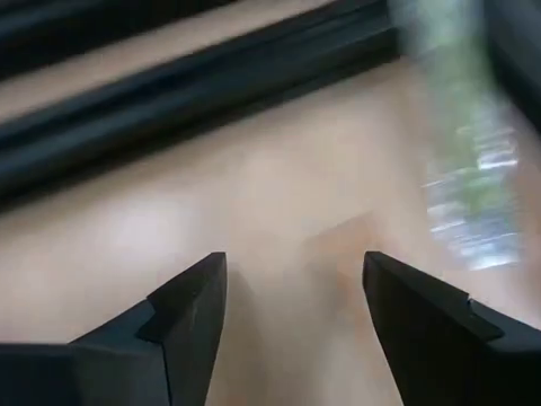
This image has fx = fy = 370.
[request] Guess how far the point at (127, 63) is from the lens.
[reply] Somewhere near 139 millimetres.
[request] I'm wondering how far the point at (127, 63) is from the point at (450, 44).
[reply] 118 millimetres or so.
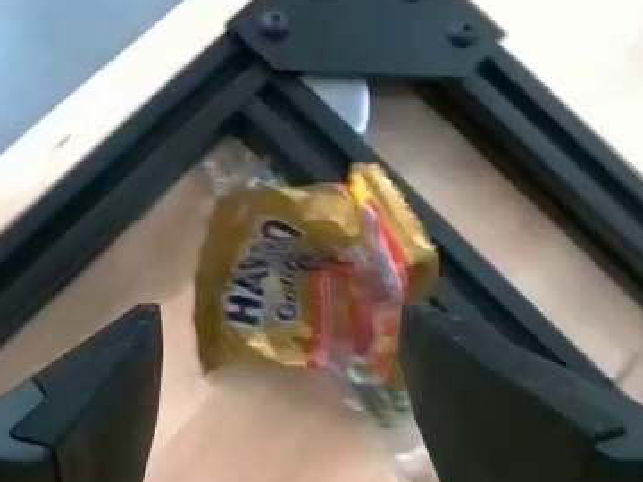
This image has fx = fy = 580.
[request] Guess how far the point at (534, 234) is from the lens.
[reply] Somewhere near 203 millimetres.
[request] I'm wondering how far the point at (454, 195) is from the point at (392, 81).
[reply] 44 millimetres or so.
